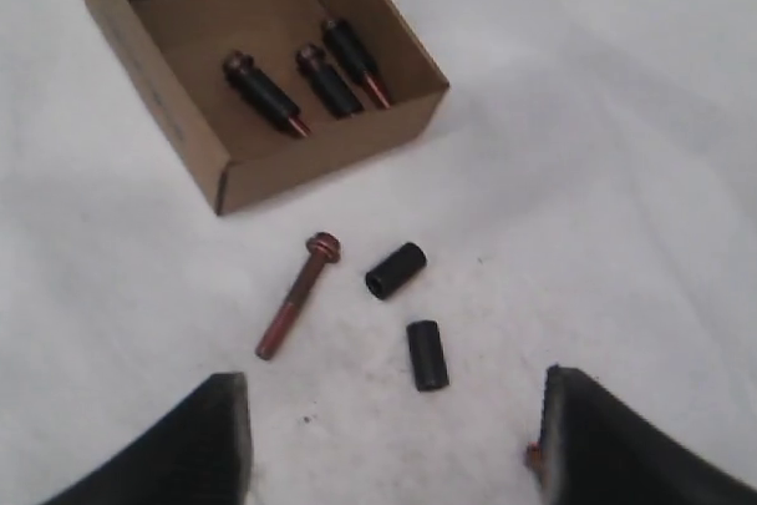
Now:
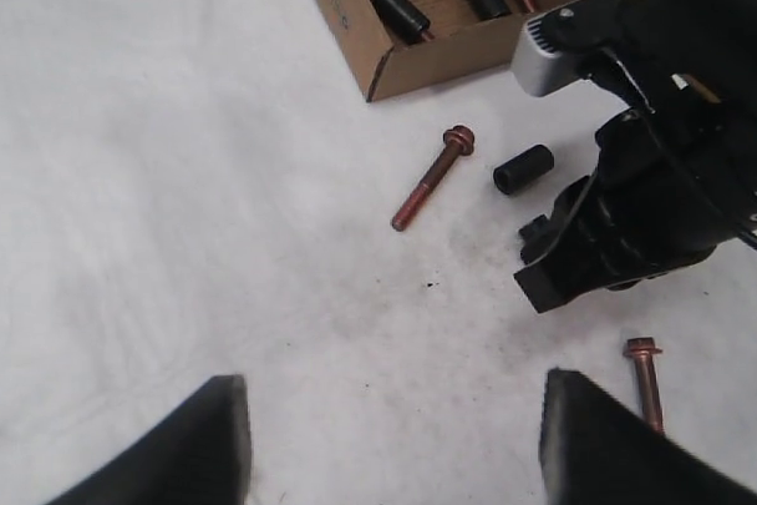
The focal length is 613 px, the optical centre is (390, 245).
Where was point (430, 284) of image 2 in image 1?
[307, 419]
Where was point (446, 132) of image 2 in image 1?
[308, 241]
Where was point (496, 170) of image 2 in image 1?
[367, 275]
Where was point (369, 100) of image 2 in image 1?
[219, 213]
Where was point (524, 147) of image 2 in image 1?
[393, 247]
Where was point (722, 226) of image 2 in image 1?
moved
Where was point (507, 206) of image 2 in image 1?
[383, 312]
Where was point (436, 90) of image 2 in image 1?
[292, 195]
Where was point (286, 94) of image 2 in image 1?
[117, 219]
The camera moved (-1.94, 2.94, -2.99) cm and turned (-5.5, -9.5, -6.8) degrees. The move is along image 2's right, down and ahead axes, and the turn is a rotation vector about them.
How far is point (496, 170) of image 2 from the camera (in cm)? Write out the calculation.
In image 1: (367, 275)
Lens distortion: small
Without the rotation = (367, 275) rotated by (5.5, 9.5, 6.8) degrees = (469, 219)
Shift in y = 219 - 170 = 49 px
Pixels from centre = 219 - 245 = -26 px
Depth = (focal length × move down - pixels from centre × move ahead) / shift = (613 × 2.94 - (-26) × (-2.99)) / 49 = (1802.22 - 77.74) / 49 = 1724.48 / 49 = 35.2 cm
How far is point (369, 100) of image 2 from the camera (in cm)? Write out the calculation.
In image 1: (219, 213)
Lens distortion: small
Without the rotation = (219, 213) rotated by (5.5, 9.5, 6.8) degrees = (332, 142)
Shift in y = 142 - 100 = 42 px
Pixels from centre = 142 - 245 = -103 px
Depth = (focal length × move down - pixels from centre × move ahead) / shift = (613 × 2.94 - (-103) × (-2.99)) / 42 = (1802.22 - 307.97) / 42 = 1494.25 / 42 = 35.6 cm
